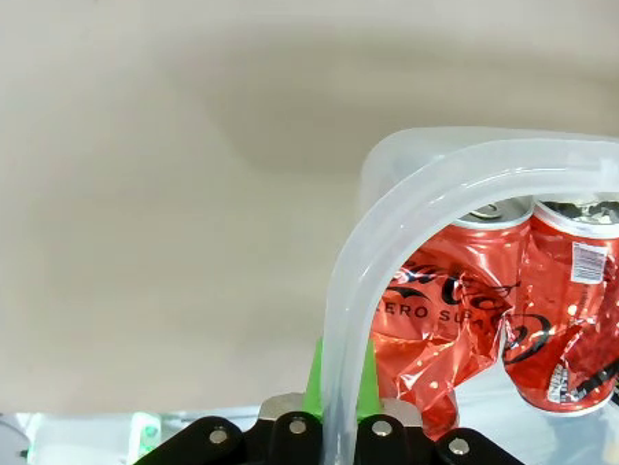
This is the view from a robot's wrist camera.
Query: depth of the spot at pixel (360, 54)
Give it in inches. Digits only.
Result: 11.4
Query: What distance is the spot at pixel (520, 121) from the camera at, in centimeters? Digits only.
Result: 32.0
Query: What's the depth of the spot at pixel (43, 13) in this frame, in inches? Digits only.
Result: 10.0
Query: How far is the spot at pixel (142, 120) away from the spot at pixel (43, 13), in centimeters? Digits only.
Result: 9.6
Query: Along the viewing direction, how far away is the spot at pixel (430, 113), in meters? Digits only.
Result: 0.312
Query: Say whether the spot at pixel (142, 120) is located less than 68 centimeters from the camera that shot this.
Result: yes
